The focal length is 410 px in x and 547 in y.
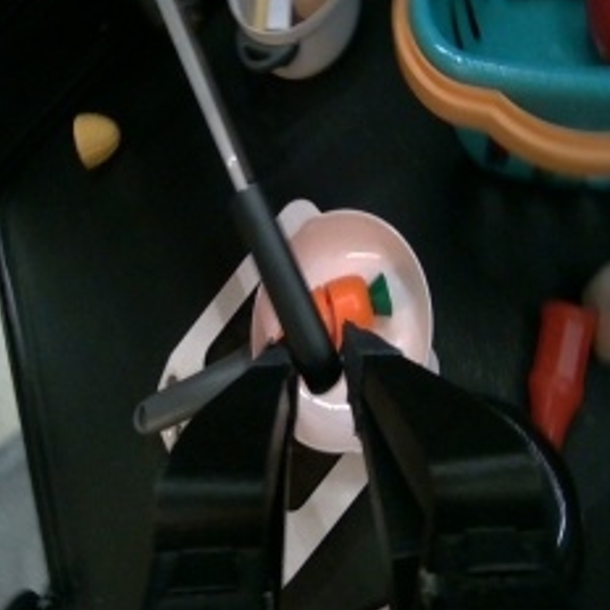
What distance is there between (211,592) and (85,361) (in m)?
0.353

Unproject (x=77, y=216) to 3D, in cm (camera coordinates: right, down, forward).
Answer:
(-23.4, -6.8, 41.9)

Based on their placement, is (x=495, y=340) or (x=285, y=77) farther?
(x=285, y=77)

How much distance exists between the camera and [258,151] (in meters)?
0.370

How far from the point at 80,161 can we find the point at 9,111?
13.7 centimetres

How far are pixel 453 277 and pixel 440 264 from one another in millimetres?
12

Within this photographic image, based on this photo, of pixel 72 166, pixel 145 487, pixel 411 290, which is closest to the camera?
pixel 411 290

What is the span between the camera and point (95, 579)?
31.6cm

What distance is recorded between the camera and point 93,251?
40.1 cm

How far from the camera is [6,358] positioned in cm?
40.4

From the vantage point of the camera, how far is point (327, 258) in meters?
0.277

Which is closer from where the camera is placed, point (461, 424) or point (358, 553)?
point (461, 424)

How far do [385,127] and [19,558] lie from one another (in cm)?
41.1

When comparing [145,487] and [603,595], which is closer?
[603,595]

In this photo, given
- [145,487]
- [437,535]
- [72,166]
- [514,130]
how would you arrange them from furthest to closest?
[72,166], [145,487], [514,130], [437,535]

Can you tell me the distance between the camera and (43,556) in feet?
1.100

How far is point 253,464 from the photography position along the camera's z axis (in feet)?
0.249

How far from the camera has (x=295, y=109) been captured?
1.214 ft

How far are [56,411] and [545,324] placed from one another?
0.392m

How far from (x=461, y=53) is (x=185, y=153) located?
277mm

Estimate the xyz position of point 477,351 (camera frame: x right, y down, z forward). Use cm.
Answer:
(11.5, 2.3, 27.6)

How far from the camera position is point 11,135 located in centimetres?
45.7

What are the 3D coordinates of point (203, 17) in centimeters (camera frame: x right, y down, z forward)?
(-10.8, -23.0, 43.2)
